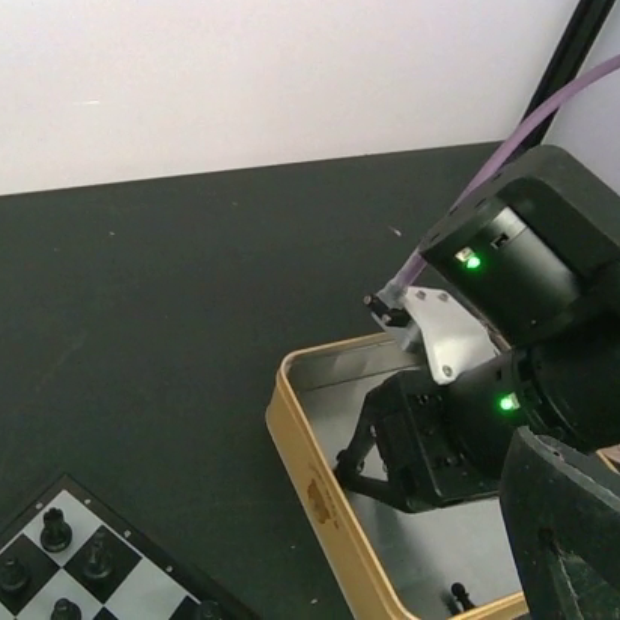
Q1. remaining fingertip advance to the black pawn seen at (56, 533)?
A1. 15.6 cm

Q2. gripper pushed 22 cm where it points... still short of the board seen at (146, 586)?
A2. nope

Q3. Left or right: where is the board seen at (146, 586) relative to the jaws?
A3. left

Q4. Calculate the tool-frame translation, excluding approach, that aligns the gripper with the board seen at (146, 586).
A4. left 4.9 cm, down 22.6 cm

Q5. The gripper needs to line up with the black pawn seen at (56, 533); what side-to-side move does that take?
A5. left 10.0 cm

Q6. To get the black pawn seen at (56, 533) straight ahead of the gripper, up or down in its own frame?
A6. down

